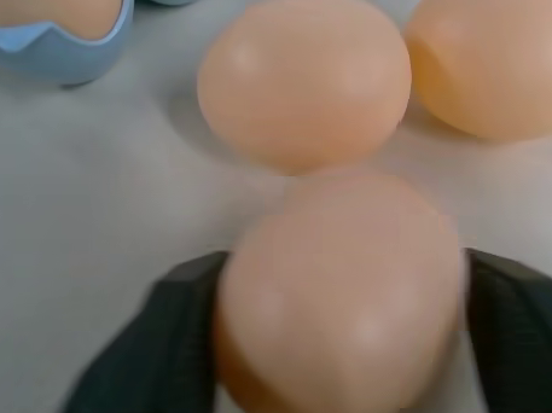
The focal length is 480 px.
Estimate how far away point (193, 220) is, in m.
0.12
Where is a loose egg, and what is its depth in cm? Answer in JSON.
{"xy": [341, 300], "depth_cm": 7.1}
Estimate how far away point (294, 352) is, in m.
0.07
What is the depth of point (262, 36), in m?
0.10
